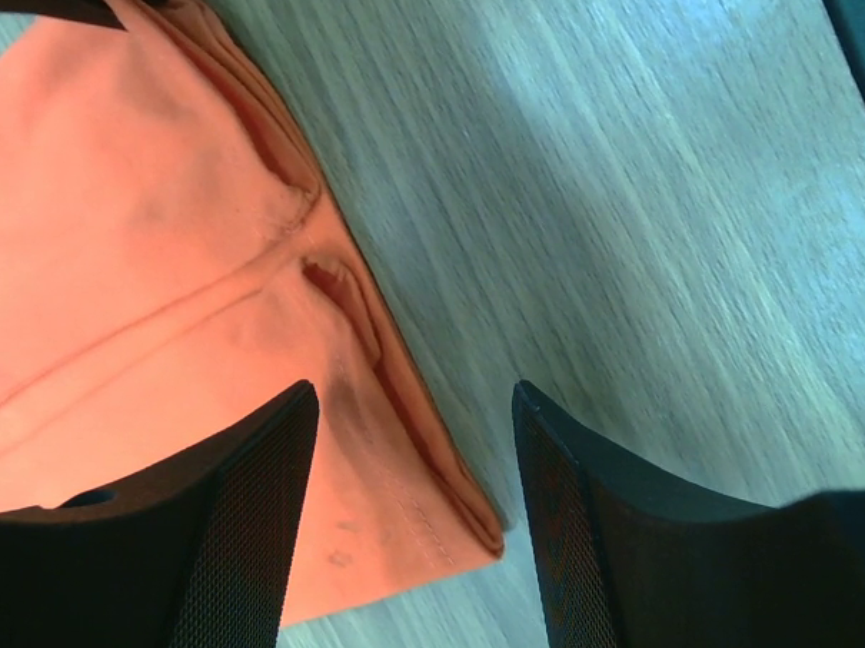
**How far is the orange cloth located at column 169, row 266 from the end effector fingertips?**
9.8cm

